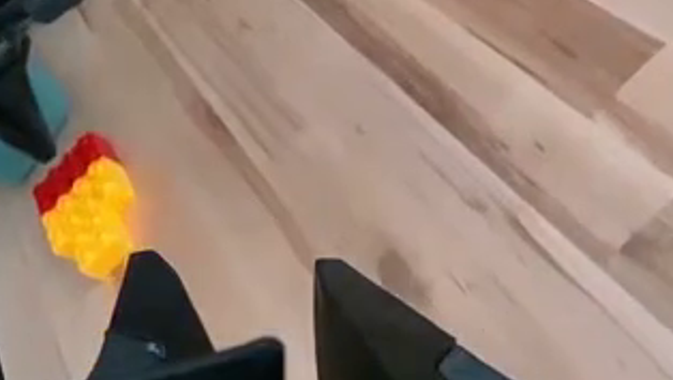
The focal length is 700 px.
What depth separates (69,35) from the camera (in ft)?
1.870

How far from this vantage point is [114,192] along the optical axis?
1.416 ft

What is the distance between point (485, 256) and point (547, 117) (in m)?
0.069

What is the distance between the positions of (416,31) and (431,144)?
71mm

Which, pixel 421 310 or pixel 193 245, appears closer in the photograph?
pixel 421 310

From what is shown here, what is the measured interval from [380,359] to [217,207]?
340 mm

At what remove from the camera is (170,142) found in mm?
451

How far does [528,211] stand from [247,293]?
0.151 m

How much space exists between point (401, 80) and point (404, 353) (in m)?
0.306

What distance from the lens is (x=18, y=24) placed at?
1.233 ft

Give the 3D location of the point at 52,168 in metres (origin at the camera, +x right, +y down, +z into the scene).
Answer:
(-0.198, -0.015, 0.466)

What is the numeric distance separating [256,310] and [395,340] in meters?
0.293

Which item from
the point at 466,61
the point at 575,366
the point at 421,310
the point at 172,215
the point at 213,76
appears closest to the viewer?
the point at 575,366

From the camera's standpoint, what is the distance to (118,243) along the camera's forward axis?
0.418 m

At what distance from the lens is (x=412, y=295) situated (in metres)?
0.325

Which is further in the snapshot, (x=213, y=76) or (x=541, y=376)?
(x=213, y=76)

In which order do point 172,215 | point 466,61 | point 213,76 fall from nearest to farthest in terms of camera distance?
point 466,61, point 172,215, point 213,76

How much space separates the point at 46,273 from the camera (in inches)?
18.35

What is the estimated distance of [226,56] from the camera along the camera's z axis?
45.3 centimetres

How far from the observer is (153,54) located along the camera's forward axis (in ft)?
1.628

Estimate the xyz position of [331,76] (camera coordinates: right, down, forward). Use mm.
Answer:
(-4, -65, 400)

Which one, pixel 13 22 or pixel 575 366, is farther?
pixel 13 22

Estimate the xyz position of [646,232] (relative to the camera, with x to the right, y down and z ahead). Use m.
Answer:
(0.120, 0.016, 0.287)
